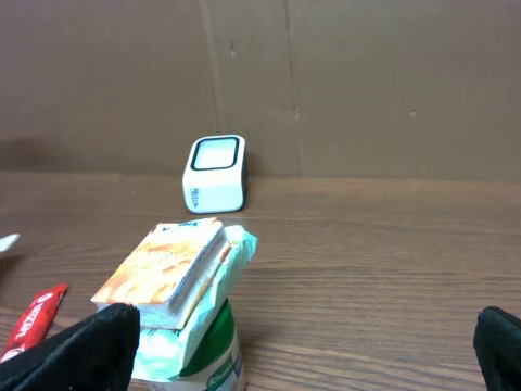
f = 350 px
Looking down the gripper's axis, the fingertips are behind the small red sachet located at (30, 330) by 174 millimetres.
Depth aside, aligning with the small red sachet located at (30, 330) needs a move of 265 millimetres to the left and 185 millimetres down.
